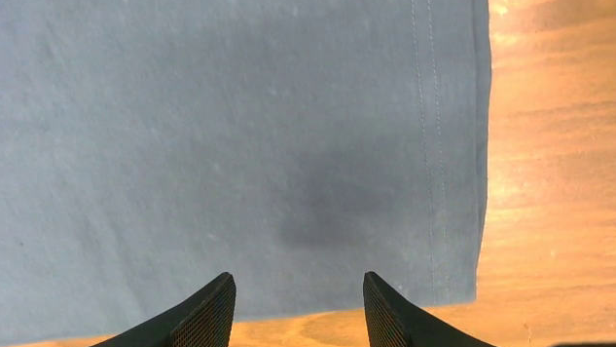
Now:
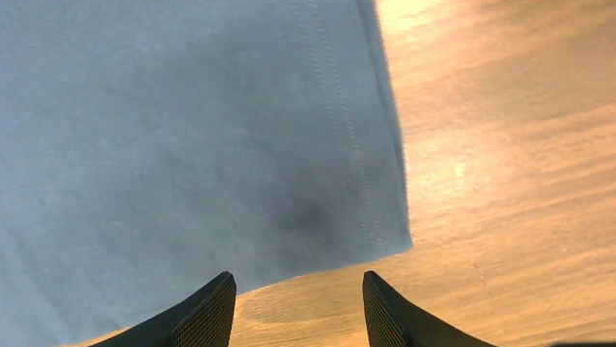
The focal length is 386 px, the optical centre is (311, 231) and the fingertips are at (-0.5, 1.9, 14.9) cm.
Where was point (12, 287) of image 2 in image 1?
[102, 274]
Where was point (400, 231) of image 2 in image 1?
[467, 284]
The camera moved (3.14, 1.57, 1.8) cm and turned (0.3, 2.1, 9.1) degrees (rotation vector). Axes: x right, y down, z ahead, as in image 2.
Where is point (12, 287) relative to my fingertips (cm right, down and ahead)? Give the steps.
Same point in image 1: (102, 274)
Lens distortion: small
Corrected for the turn = (102, 274) rotated by (-0.3, -2.1, -9.1) degrees = (93, 311)
Parallax in x = 93 - 12 = 81 px
Pixels from centre = 93 - 311 = -218 px
Depth = (focal length · move right - pixels from centre · move ahead) / parallax = (386 · 3.14 - (-218) · 1.8) / 81 = (1212.04 - (-392.4)) / 81 = 1604.44 / 81 = 19.8 cm
Right of the camera ≈ -15.6 cm
Down from the camera ≈ 2.9 cm
Offset = (right, down, depth) - fingertips = (-15.6, 2.9, 19.8) - (-0.5, 1.9, 14.9) = (-15.1, 1.0, 4.9) cm
Between the fingers? no
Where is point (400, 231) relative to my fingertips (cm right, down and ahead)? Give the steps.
Same point in image 1: (467, 284)
Lens distortion: small
Corrected for the turn = (467, 284) rotated by (-0.3, -2.1, -9.1) degrees = (457, 261)
Parallax in x = 457 - 400 = 57 px
Pixels from centre = 457 - 311 = 146 px
Depth = (focal length · move right - pixels from centre · move ahead) / parallax = (386 · 3.14 - 146 · 1.8) / 57 = (1212.04 - 262.8) / 57 = 949.24 / 57 = 16.7 cm
Right of the camera = (x - centre x) · depth / focal length = (400 - 311) · 16.7 / 386 = 3.9 cm
Down from the camera = (y - centre y) · depth / focal length = (231 - 231) · 16.7 / 386 = 0.0 cm
Offset = (right, down, depth) - fingertips = (3.9, 0.0, 16.7) - (-0.5, 1.9, 14.9) = (4.4, -1.9, 1.8) cm
Between the fingers? no
